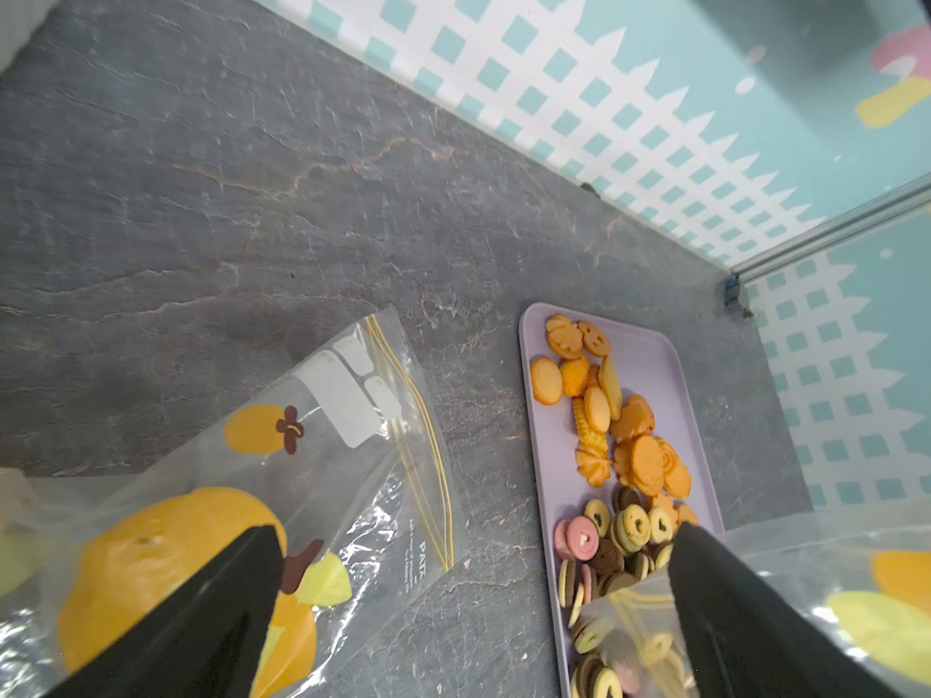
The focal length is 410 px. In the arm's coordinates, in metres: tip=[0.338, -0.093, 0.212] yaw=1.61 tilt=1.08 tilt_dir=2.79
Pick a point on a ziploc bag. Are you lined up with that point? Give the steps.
Ziploc bag: at (324, 462)
Where the gripper would land if it went straight down: (310, 551)
Error right in the picture ≈ -0.001 m
Error up in the picture ≈ 0.036 m
Picture right, in the arm's axes = (cos(yaw), sin(yaw)) = (cos(1.61), sin(1.61)) = (-0.039, 0.999)
Picture up, in the arm's axes = (-sin(yaw), cos(yaw)) = (-0.999, -0.039)
Move = error right · picture right + error up · picture up = -0.001 · (-0.039, 0.999) + 0.036 · (-0.999, -0.039) = (-0.036, -0.002) m
Goal = tip + move = (0.338, -0.093) + (-0.036, -0.002) = (0.302, -0.095) m
Length of the move = √((-0.036)² + (-0.002)²) = 0.036 m
Lined up (within 0.02 m)? 0.036 ≥ 0.02, so no
